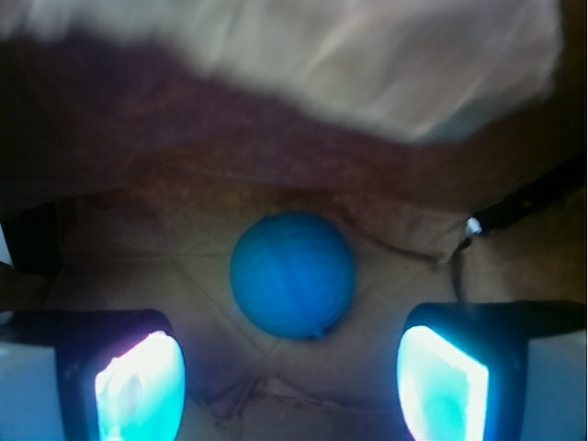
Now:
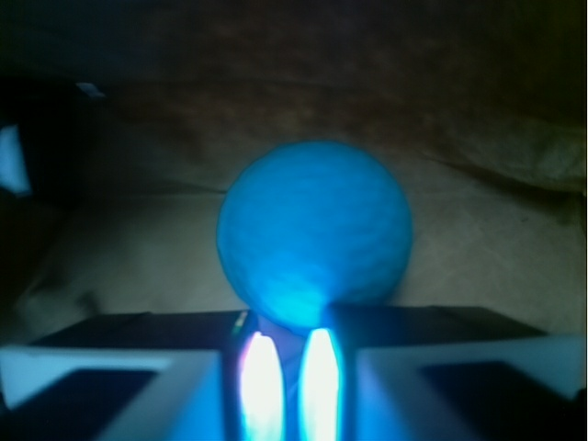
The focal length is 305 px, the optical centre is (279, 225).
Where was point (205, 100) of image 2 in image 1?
[163, 186]
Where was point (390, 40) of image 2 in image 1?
[302, 160]
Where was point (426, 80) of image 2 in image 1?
[331, 179]
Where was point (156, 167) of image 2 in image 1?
[125, 239]
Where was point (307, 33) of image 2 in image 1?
[242, 153]
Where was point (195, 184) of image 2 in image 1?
[157, 249]
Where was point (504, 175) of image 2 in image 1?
[388, 240]
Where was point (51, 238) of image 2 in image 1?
[41, 301]
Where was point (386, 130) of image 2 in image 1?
[305, 204]
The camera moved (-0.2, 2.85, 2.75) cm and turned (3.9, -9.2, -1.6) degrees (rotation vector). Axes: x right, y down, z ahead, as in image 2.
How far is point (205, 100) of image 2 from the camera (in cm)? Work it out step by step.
In image 1: (163, 186)
Lens distortion: small
With the camera's turn undone = (163, 186) rotated by (-3.9, 9.2, 1.6) degrees = (218, 206)
Parallax in y = 206 − 100 = 106 px
Pixels from centre = 206 − 225 = -19 px
Depth = (focal length × move down − pixels from centre × move ahead) ÷ parallax = (305 × 2.85 − (-19) × 2.75) ÷ 106 = (869.25 − (-52.25)) ÷ 106 = 921.5 ÷ 106 = 8.7 cm
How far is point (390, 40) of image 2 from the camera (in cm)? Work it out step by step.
In image 1: (302, 160)
Lens distortion: too large to triangulate
Estimated depth ≈ 6.7 cm
